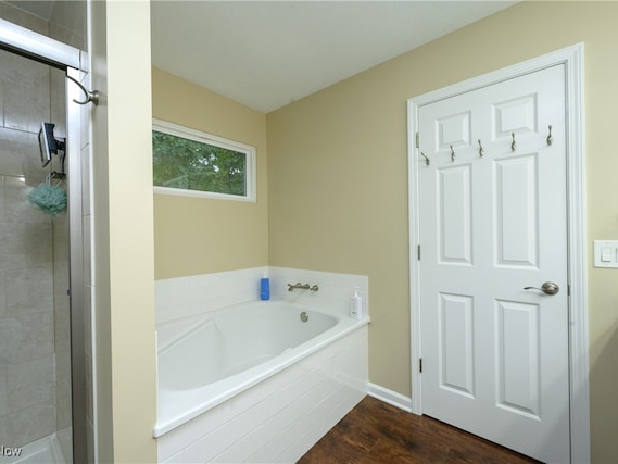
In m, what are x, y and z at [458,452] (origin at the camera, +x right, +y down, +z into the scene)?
(0.82, 1.20, 1.45)

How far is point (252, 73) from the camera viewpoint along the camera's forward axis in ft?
6.55

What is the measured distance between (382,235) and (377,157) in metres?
0.57

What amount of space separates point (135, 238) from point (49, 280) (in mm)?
1229

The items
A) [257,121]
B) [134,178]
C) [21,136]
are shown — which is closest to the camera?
[134,178]

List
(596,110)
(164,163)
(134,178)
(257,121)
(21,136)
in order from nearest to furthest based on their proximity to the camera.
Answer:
(134,178)
(596,110)
(21,136)
(164,163)
(257,121)

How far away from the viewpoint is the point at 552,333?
4.42 feet

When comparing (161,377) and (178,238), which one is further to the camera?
(178,238)

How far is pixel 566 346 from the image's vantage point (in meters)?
1.31

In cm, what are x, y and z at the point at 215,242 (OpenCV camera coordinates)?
(-79, 9, 225)

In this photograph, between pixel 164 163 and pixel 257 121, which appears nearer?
pixel 164 163

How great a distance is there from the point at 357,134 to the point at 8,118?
209cm

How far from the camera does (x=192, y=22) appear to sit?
4.97ft

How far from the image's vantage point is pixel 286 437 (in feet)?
4.40

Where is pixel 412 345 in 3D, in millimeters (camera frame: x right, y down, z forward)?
(689, 754, 1776)

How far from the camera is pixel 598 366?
1.24 meters

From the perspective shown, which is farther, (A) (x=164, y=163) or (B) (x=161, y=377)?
(A) (x=164, y=163)

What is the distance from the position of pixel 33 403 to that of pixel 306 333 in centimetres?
167

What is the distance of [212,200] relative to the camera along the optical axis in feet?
7.33

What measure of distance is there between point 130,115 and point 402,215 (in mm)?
1583

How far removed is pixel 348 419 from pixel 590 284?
1523 millimetres

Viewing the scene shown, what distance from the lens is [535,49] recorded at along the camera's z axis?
1.38m

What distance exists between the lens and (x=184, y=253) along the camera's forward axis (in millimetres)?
2053
